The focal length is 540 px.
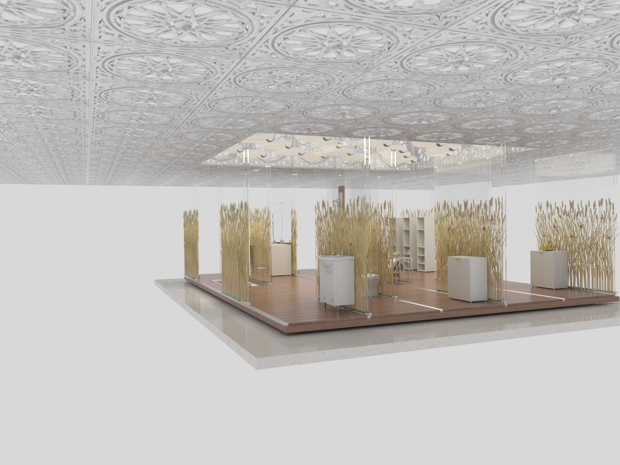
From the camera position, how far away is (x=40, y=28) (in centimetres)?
397

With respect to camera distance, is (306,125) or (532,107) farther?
(306,125)

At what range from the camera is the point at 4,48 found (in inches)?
173

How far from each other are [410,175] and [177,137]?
953 cm

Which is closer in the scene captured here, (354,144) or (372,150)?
(354,144)

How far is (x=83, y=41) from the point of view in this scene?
167 inches

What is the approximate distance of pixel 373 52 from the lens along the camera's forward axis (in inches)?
183

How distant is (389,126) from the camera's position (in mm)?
8146

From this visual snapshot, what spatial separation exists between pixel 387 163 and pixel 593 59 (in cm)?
472

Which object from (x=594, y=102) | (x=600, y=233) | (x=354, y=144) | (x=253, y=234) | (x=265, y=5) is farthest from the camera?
(x=253, y=234)

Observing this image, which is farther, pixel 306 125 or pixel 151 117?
pixel 306 125

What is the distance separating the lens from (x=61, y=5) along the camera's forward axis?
3558 mm

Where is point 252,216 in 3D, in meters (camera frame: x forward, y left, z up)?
(12.77, 1.38, 0.38)

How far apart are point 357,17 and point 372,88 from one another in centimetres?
209

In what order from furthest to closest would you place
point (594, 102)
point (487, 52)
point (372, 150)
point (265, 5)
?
1. point (372, 150)
2. point (594, 102)
3. point (487, 52)
4. point (265, 5)

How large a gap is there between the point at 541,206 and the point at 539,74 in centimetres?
624

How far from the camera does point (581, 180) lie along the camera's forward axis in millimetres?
10141

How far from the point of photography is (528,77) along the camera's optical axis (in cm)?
551

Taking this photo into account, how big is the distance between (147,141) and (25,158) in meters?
3.73

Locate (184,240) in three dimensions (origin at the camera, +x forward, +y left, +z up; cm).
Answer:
(1416, 330, -20)

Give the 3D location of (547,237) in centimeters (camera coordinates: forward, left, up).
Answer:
(1091, -483, -9)

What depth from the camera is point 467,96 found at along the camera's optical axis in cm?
629

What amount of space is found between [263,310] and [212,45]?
4.74 meters
